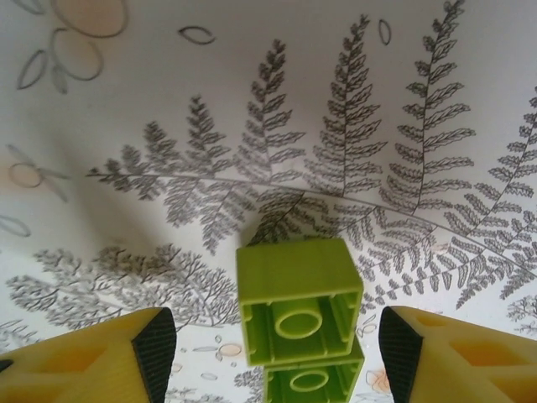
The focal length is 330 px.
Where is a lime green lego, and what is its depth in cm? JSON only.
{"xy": [300, 289], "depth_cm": 8.1}
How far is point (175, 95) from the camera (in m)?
0.071
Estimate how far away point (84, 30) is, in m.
0.062
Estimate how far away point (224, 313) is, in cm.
11.8
